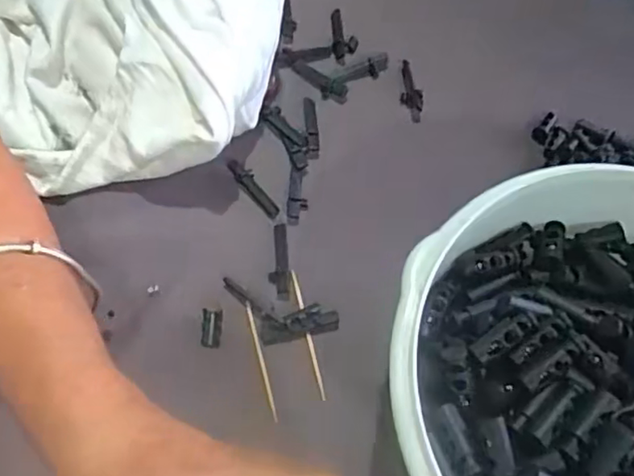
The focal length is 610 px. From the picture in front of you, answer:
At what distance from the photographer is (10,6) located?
1.036 ft

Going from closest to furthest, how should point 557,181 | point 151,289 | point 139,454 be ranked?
point 139,454
point 557,181
point 151,289

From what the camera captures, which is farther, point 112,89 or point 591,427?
point 112,89

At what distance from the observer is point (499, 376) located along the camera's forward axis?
21.4cm

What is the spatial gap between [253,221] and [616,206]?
0.161m

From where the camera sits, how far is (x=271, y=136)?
1.047 ft

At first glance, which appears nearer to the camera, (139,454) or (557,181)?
(139,454)

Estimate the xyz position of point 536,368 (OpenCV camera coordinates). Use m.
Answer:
(0.075, 0.044, 0.209)

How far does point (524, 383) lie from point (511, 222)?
0.069 metres

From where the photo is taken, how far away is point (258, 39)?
0.972 ft

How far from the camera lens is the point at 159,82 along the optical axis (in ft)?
0.919

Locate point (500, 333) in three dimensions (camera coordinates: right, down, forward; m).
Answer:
(0.064, 0.033, 0.212)

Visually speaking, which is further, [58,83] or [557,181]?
[58,83]

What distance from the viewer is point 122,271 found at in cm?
28.5

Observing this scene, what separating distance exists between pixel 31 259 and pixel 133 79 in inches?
3.97

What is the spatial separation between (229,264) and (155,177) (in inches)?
2.30

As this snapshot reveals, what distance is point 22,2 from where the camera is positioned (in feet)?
1.030

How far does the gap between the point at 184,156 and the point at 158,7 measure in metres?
0.073

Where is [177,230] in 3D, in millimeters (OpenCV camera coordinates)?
(-68, -4, 296)

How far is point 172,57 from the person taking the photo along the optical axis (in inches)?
11.06

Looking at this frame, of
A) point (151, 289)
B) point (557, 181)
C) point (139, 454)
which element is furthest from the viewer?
point (151, 289)

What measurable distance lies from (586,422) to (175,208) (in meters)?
0.203

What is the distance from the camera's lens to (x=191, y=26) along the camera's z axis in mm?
286
